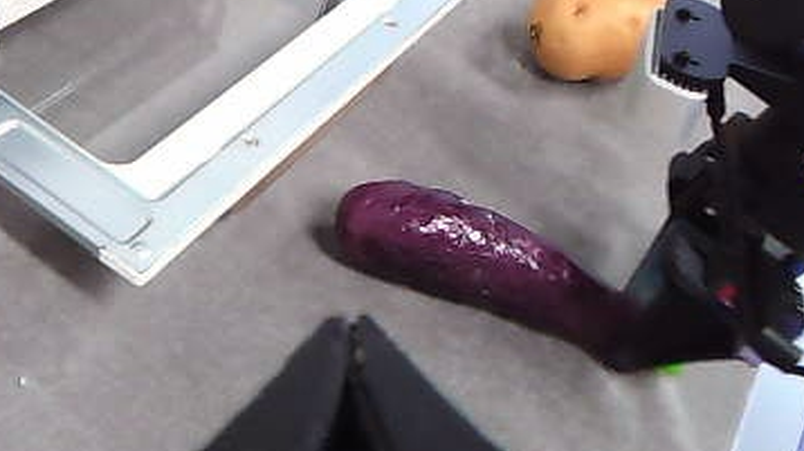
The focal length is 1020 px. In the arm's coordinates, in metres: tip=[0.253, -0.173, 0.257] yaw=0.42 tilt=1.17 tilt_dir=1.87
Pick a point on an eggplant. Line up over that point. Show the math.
Eggplant: at (423, 238)
Spot straight below the gripper: below the picture
Error right in the picture ≈ 0.092 m
Error up in the picture ≈ 0.218 m
Picture right, in the arm's axes = (cos(yaw), sin(yaw)) = (cos(0.42), sin(0.42)) = (0.913, 0.408)
Picture up, in the arm's axes = (-sin(yaw), cos(yaw)) = (-0.408, 0.913)
Move = error right · picture right + error up · picture up = 0.092 · (0.913, 0.408) + 0.218 · (-0.408, 0.913) = (-0.005, 0.237) m
Target = tip + move = (0.253, -0.173) + (-0.005, 0.237) = (0.248, 0.064) m
Distance to move = √((-0.005)² + 0.237²) = 0.237 m
Lined up before moving (within 0.02 m)? 0.237 ≥ 0.02, so no
